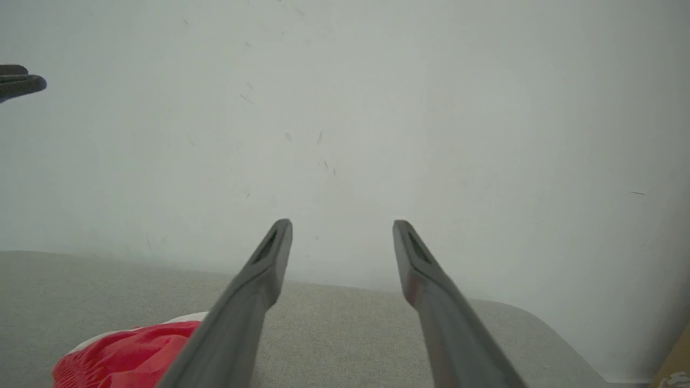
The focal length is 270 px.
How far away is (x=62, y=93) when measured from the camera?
1.704ft

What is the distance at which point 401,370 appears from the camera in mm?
304

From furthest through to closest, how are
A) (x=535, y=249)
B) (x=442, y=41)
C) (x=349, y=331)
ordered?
(x=535, y=249), (x=442, y=41), (x=349, y=331)

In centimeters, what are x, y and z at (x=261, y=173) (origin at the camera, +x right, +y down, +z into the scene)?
(-16.7, -4.3, 55.1)

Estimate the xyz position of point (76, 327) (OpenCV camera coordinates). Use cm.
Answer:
(-32.6, 16.5, 30.9)

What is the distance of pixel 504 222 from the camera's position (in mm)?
548

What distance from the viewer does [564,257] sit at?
55.4 centimetres

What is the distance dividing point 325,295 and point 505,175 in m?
0.419

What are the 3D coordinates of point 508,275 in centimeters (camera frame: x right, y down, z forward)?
(37.0, 18.1, 57.9)

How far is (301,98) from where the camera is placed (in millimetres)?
511

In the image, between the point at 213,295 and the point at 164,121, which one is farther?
the point at 164,121

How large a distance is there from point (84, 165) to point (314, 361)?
25.37 inches

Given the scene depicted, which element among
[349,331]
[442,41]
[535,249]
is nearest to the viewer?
[349,331]

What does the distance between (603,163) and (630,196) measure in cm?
9.8

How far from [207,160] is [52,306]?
326 millimetres

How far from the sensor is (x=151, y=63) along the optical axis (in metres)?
0.503

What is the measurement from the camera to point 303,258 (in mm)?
602

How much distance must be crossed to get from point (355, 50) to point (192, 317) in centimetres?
49.7

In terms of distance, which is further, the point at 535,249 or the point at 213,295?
the point at 535,249

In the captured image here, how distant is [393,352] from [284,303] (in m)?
0.175

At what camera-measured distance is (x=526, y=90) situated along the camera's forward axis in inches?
19.03

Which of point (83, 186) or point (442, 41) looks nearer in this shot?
point (442, 41)

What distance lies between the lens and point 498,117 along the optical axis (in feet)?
1.634
